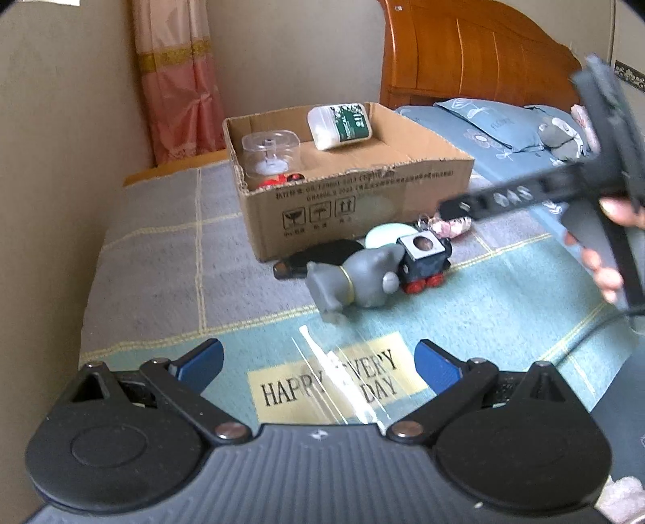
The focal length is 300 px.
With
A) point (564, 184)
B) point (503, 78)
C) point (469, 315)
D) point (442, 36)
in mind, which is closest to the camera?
point (564, 184)

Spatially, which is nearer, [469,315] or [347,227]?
[469,315]

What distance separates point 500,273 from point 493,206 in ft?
0.492

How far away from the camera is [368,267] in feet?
0.695

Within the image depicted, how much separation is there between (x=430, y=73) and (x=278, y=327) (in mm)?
1243

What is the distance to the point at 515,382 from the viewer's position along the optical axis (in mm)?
80

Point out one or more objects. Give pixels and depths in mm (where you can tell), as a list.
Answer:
- white-and-green medical box [340, 125]: 400 mm
- clear plastic container [271, 155]
- clear plastic sleeve [343, 383]
- cardboard box [363, 194]: 263 mm
- black toy train [423, 262]: 223 mm

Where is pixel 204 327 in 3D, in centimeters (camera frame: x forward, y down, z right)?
(22.9, 4.6, -9.3)

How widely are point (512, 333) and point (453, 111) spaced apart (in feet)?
3.615

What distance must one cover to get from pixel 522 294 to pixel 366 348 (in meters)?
0.177

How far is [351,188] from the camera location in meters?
0.254

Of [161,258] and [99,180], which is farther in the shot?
[99,180]

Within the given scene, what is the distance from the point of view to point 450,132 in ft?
2.879

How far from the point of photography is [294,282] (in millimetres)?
264

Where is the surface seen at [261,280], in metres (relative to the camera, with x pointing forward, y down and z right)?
(0.264, 0.008, -0.051)

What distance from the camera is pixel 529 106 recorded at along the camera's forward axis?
115.1 centimetres

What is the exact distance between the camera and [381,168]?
0.251m

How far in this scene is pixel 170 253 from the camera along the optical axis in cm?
28.5
